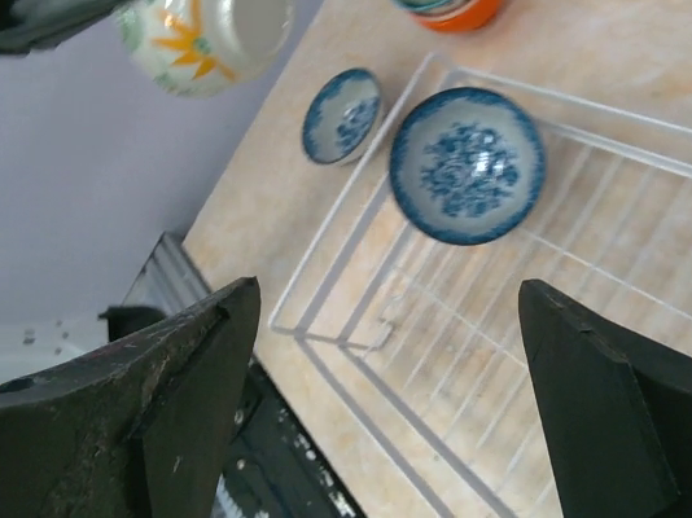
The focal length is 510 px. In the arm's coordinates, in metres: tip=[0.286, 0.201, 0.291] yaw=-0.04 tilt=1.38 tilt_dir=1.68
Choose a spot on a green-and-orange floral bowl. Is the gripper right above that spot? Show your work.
Green-and-orange floral bowl: at (211, 25)
Spot straight below the gripper: (631, 383)
Gap right in the picture ≈ -0.118 m
Gap up in the picture ≈ 0.165 m
Picture right, in the arm's axes = (cos(yaw), sin(yaw)) = (cos(-0.04), sin(-0.04)) = (0.999, -0.040)
Picture up, in the arm's axes = (-sin(yaw), cos(yaw)) = (0.040, 0.999)
Move = gap right × picture right + gap up × picture up = -0.118 × (0.999, -0.040) + 0.165 × (0.040, 0.999) = (-0.111, 0.170) m
Goal = tip + move = (0.286, 0.201) + (-0.111, 0.170) = (0.175, 0.371) m
Distance to move = √((-0.111)² + 0.170²) = 0.203 m
Lined up (within 0.02 m)? 0.203 ≥ 0.02, so no
